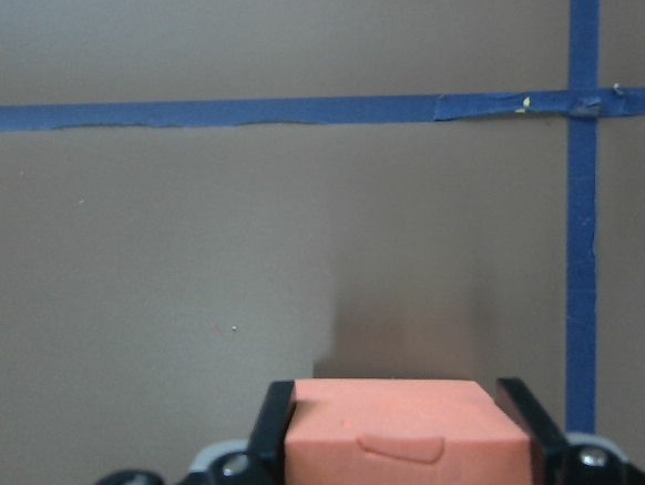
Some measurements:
The off-center distance of the orange block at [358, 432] from the gripper centerline is 0.011 meters to the left.
